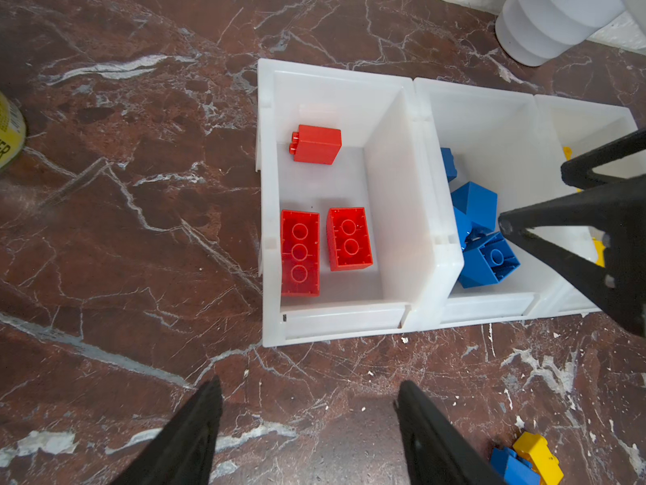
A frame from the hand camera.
**Question:** Which of the two, point 177,429 or point 197,322, is further from the camera?
**Answer:** Point 197,322, it's more distant.

**Question:** How far is it from point 177,429 over to point 608,157?
**Answer:** My estimate is 0.253 m.

**Question:** Estimate depth: point 468,193.
**Answer:** 0.263 m from the camera.

**Question:** how much behind point 608,157 is point 307,165
**Answer:** The gap is 0.088 m.

